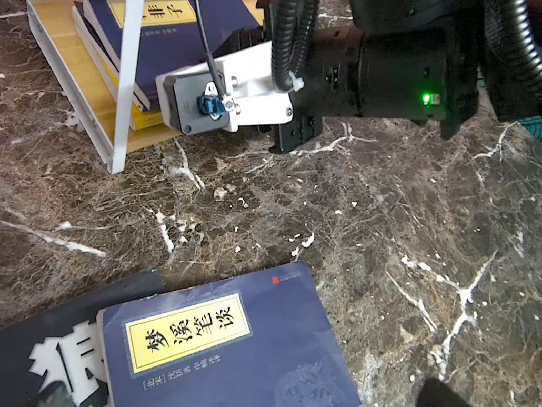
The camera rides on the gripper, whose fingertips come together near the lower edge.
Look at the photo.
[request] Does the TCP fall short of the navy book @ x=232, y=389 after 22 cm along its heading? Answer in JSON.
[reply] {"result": false}
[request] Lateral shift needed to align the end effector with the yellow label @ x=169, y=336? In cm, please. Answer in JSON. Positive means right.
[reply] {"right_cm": -5}
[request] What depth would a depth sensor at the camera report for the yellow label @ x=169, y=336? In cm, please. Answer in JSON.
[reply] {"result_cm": 25}
